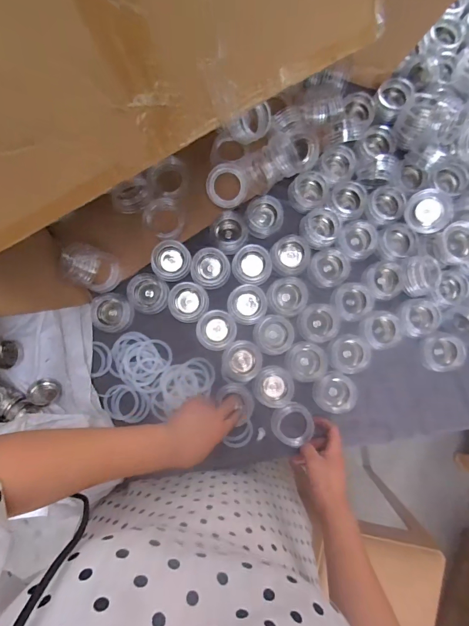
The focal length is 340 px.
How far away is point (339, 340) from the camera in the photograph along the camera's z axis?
54.2 centimetres

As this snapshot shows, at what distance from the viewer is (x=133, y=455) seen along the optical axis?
0.391 meters

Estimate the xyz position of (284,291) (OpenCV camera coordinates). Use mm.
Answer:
(82, -35, 557)

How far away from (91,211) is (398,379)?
1.836 feet

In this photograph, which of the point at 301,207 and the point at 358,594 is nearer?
the point at 358,594

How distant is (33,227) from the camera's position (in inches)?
12.80

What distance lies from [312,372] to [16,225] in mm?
436

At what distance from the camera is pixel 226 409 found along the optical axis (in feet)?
1.552

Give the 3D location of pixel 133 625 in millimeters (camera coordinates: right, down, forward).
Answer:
(-57, 177, 192)

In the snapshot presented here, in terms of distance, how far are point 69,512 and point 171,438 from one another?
19.9cm

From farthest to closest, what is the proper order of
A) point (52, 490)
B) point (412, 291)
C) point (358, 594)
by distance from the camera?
point (412, 291) → point (358, 594) → point (52, 490)

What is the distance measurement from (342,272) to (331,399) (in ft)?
0.668

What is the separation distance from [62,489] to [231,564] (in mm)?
191

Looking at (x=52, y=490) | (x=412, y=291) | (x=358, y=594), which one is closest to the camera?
(x=52, y=490)

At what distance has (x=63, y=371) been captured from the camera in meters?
0.538

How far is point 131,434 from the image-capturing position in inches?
15.68

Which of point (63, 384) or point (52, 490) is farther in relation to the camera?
point (63, 384)

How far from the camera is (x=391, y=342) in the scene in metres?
0.540

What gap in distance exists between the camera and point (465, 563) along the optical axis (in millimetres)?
1124

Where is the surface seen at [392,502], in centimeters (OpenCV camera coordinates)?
(47.6, 57.1, 102.3)

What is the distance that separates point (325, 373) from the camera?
54.1 cm

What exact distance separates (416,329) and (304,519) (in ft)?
1.217
